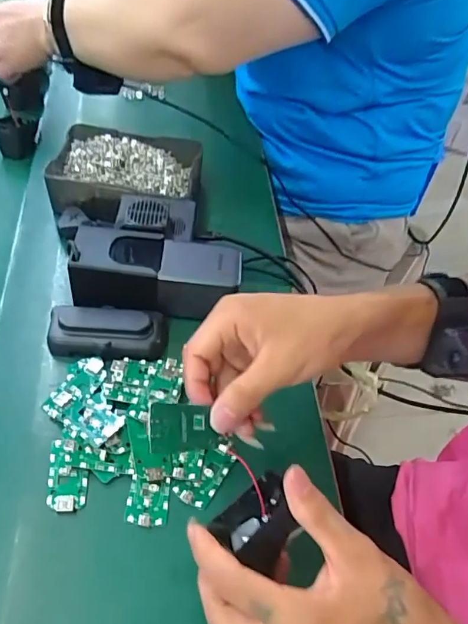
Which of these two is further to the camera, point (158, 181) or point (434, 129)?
point (434, 129)

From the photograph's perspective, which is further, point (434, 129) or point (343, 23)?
point (434, 129)

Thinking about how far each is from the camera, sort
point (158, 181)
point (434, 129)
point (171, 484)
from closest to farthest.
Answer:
point (171, 484)
point (158, 181)
point (434, 129)

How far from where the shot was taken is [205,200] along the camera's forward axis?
0.612 metres

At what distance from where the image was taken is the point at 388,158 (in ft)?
2.329

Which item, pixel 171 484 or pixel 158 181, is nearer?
pixel 171 484

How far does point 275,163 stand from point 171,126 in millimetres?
150

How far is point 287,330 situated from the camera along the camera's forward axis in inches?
12.06

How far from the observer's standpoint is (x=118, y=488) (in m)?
0.331

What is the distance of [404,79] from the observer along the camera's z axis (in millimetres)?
668

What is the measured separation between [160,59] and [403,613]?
0.584 m

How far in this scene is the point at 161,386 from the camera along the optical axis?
394 millimetres

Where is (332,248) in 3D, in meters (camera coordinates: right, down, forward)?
(0.135, -0.070, 0.752)

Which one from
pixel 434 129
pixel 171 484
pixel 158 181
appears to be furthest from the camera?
pixel 434 129

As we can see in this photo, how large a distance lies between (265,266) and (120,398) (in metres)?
0.230

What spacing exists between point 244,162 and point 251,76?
0.392ft

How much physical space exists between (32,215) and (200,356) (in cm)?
36.8

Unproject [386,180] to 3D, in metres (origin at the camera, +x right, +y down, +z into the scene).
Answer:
(0.195, -0.152, 0.722)

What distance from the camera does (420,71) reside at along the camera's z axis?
2.188ft

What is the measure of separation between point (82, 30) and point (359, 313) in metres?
0.490

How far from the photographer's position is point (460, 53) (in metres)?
0.686

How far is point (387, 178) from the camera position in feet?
2.368

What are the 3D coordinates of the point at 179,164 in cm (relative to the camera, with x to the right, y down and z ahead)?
(-7.4, -15.9, 62.7)
